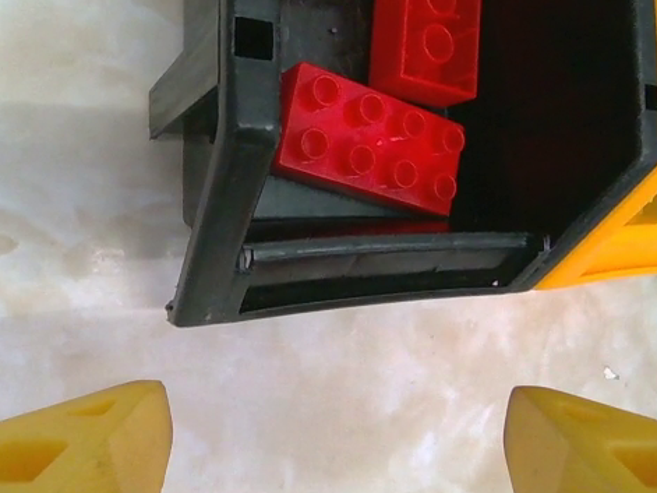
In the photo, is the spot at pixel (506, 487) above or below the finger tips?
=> below
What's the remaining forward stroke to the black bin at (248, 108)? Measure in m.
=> 0.02 metres
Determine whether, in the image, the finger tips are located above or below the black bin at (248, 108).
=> below
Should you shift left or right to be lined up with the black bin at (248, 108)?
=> left
